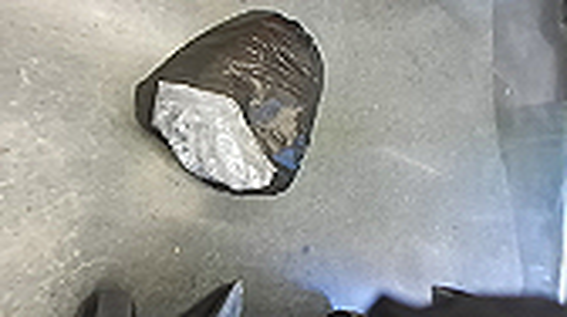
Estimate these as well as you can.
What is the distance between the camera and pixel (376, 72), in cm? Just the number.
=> 100.7
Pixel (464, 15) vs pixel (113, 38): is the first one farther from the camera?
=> Yes
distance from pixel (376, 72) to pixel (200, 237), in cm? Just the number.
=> 74.9
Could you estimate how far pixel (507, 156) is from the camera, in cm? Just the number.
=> 161.2
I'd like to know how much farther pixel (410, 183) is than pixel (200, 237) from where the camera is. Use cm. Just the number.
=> 45.4
